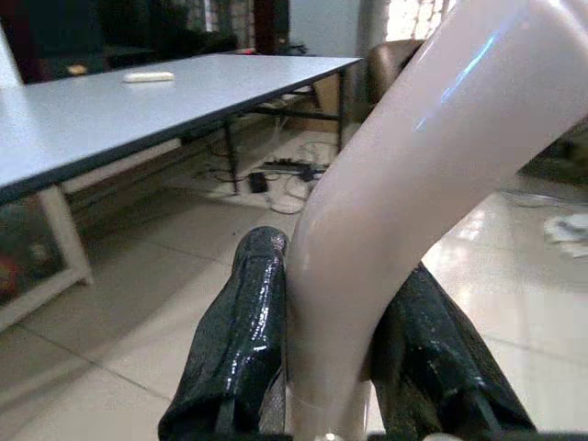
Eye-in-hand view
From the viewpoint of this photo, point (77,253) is 114.5cm away.
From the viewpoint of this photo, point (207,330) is 6.2cm away.
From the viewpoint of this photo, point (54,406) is 86.1cm away.
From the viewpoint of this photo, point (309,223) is 6.6cm away.
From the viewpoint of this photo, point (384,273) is 6.2cm away.
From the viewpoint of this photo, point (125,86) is 86.8cm away.
